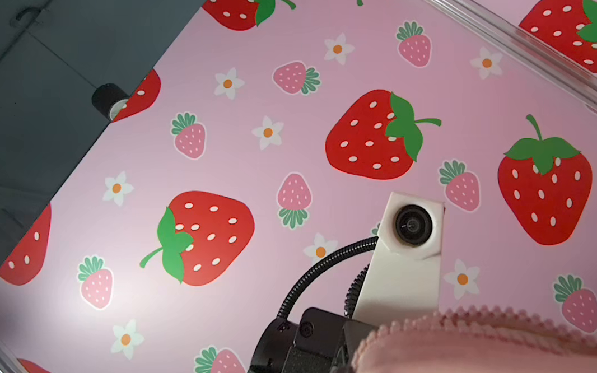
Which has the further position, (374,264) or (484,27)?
(484,27)

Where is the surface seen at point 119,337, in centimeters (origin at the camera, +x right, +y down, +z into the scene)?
(-31.5, 25.6, 75.0)

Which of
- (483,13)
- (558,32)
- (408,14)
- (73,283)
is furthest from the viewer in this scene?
(73,283)

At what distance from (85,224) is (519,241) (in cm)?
81.9

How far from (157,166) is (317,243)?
1.161ft

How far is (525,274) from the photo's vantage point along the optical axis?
1.996 feet

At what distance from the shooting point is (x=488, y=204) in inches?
25.29

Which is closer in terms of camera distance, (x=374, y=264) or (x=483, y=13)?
(x=374, y=264)

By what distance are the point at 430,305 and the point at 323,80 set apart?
2.095 ft

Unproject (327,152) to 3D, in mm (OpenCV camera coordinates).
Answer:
(60, -62, 726)

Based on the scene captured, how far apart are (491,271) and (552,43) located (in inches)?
16.07

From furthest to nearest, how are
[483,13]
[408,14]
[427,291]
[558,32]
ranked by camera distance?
1. [408,14]
2. [483,13]
3. [558,32]
4. [427,291]

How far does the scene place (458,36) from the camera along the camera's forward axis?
27.90 inches

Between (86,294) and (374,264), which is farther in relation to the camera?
(86,294)

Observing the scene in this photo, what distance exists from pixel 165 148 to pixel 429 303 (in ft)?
2.37

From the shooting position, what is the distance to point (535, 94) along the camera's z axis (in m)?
0.66

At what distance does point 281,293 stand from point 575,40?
26.33 inches

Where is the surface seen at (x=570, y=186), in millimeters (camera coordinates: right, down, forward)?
(496, 0, 614)

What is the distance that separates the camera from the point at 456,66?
0.70 m

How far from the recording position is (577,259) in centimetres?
59.1

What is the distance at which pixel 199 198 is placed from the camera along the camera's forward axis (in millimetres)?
766

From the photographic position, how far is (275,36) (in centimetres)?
79.5

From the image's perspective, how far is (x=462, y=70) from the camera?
695 millimetres
